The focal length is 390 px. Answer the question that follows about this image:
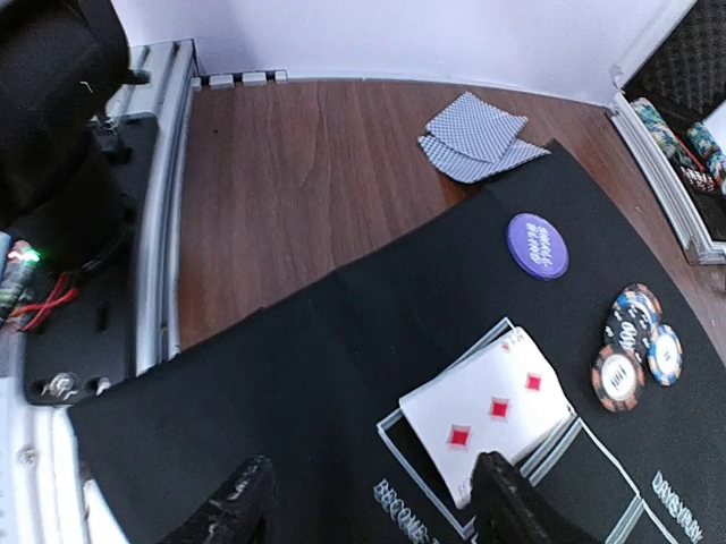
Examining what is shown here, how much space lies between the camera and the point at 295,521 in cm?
13.9

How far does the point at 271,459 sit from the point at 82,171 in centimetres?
15.1

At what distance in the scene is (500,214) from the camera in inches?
9.52

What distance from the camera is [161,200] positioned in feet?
0.679

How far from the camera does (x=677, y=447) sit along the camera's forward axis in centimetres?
18.5

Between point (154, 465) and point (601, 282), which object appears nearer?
point (154, 465)

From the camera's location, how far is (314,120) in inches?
10.40

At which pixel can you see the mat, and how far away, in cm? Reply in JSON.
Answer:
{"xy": [319, 353], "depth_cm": 17.8}

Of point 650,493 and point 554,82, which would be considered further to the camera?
point 554,82

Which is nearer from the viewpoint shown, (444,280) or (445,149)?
(444,280)

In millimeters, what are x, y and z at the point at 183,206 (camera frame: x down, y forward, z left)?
(-37, 212, 112)

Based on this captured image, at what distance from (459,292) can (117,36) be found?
203 millimetres

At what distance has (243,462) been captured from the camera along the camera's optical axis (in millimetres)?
145

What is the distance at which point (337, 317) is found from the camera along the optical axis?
0.189 meters

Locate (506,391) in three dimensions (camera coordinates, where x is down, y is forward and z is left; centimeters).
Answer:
(6.3, 18.2, -7.1)

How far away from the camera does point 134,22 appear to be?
260 millimetres

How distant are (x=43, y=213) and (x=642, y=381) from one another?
1.106 feet

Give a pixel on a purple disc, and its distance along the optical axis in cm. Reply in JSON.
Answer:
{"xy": [535, 245], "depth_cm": 23.4}

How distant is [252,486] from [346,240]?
0.160m
